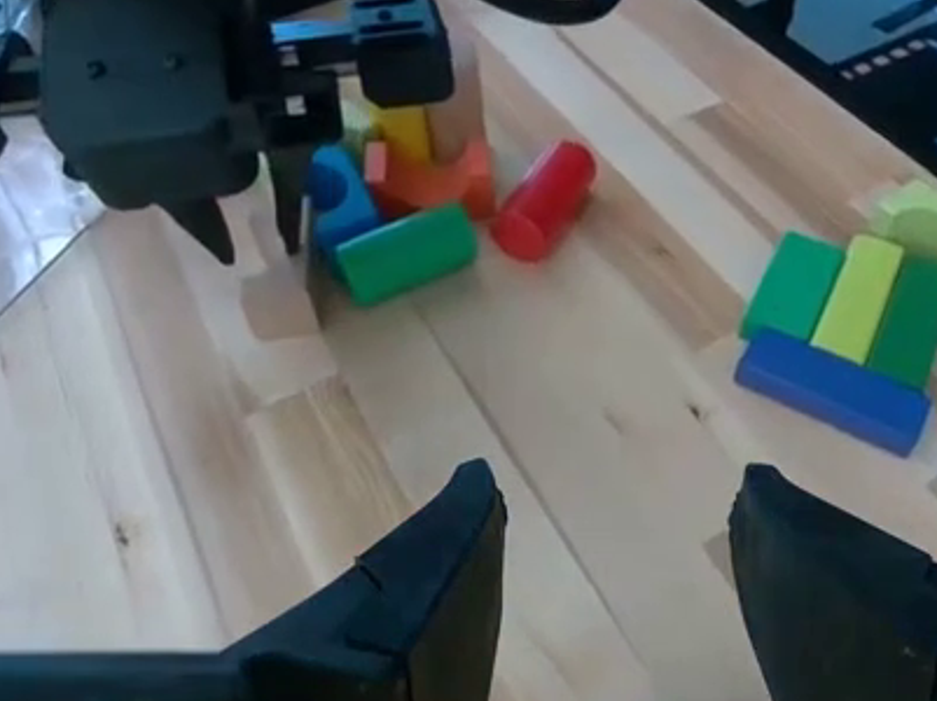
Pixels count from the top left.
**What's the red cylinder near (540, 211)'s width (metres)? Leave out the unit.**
0.032

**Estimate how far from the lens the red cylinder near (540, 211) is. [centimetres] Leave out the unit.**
35.5

